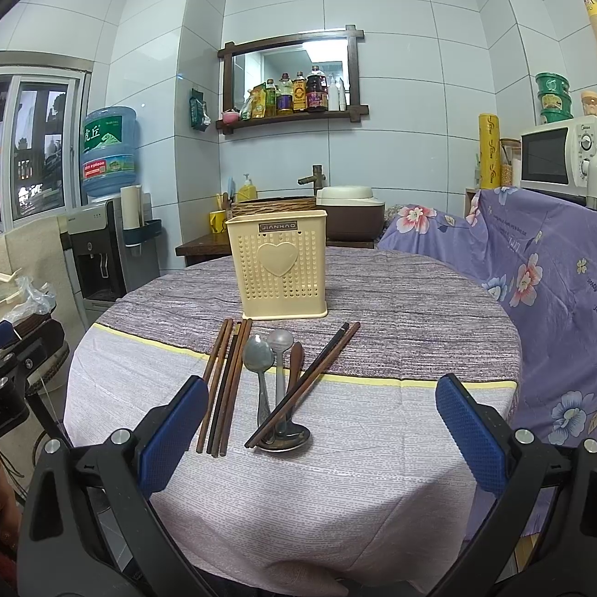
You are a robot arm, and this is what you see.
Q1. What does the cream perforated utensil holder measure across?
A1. ~13.0 cm

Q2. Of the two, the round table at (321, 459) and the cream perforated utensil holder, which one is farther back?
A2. the cream perforated utensil holder

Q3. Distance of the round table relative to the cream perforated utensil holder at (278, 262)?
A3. ~27.0 cm

